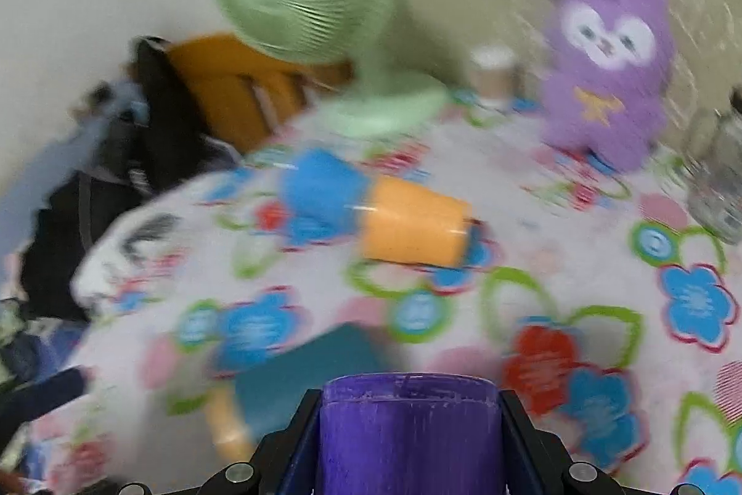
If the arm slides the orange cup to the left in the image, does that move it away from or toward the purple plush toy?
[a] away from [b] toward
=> [a]
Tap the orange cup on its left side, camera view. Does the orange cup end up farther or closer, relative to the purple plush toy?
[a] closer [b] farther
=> [a]
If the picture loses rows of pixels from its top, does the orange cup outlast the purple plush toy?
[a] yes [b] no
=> [a]
